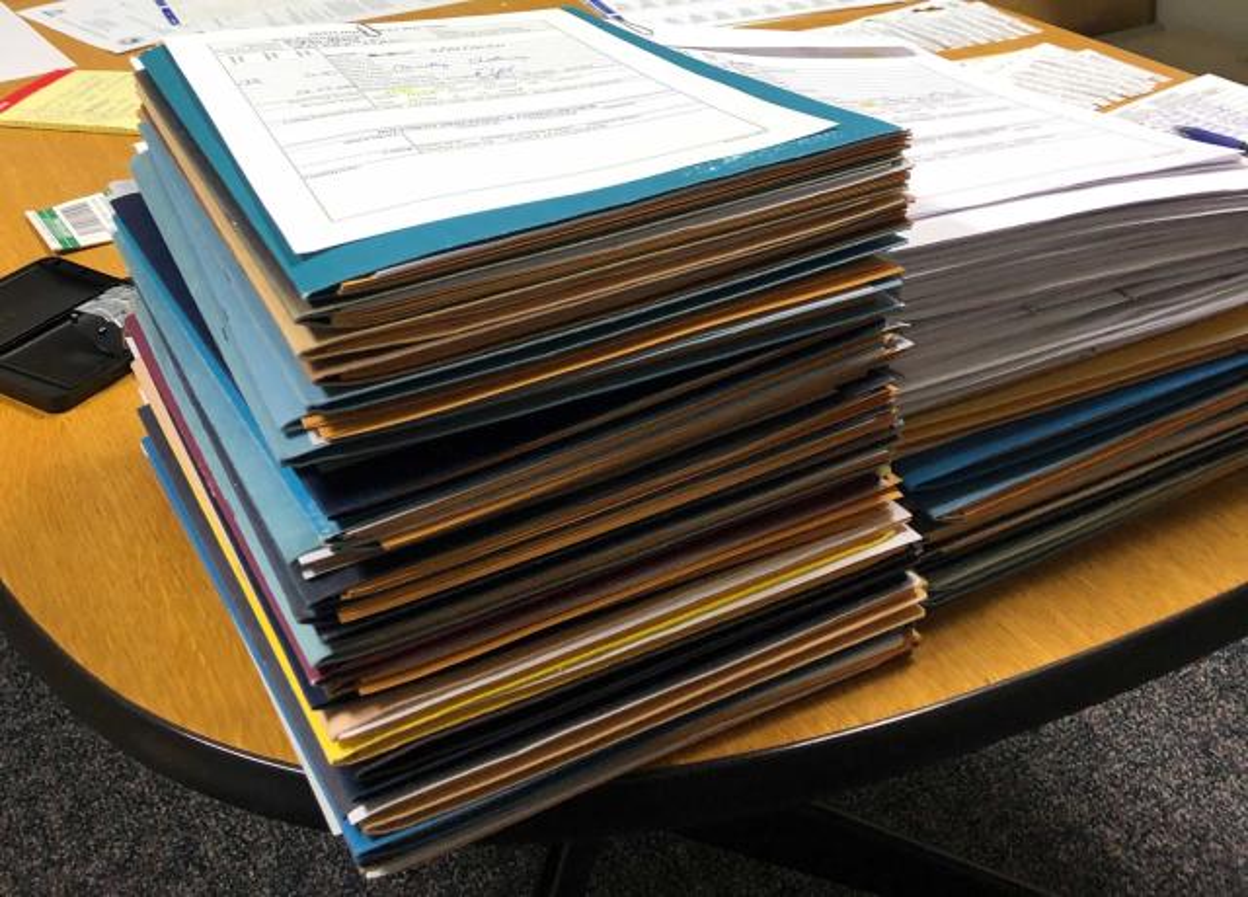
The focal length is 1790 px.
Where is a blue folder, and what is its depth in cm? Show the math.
Position in the image: (498, 221)
Endpoints: (234, 197), (896, 133)
Apparent span = sqrt((896 - 234)**2 + (197 - 133)**2) = 665 px
True span ~ 23.9 cm
Distance from the camera = focal length * true span / apparent span = 1790 * 23.9 / 665 = 64.3 cm
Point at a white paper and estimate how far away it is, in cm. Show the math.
Position in the image: (455, 116)
Endpoints: (215, 121), (823, 121)
Apparent span = 823 - 215 = 608 px
True span ~ 25.2 cm
Distance from the camera = focal length * true span / apparent span = 1790 * 25.2 / 608 = 74.2 cm
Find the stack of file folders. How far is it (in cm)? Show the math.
Position in the image: (519, 398)
Endpoints: (279, 30), (724, 726)
Apparent span = sqrt((724 - 279)**2 + (726 - 30)**2) = 826 px
True span ~ 31.9 cm
Distance from the camera = focal length * true span / apparent span = 1790 * 31.9 / 826 = 69.1 cm
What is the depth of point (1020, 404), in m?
0.834
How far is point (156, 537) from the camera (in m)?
0.883
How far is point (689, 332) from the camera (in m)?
0.674
